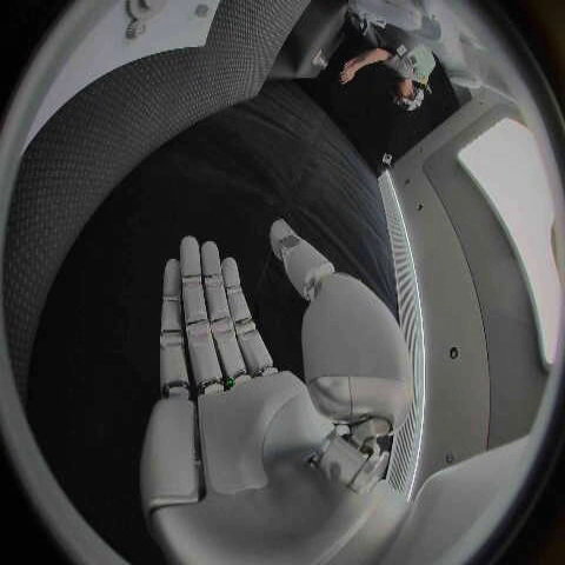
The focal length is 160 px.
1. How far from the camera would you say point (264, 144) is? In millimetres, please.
~950 mm
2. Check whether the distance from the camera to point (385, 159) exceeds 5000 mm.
no
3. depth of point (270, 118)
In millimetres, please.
~1076 mm
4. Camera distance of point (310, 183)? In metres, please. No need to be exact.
~1.14 m
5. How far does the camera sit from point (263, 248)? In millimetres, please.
~759 mm
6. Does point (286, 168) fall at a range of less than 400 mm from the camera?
no
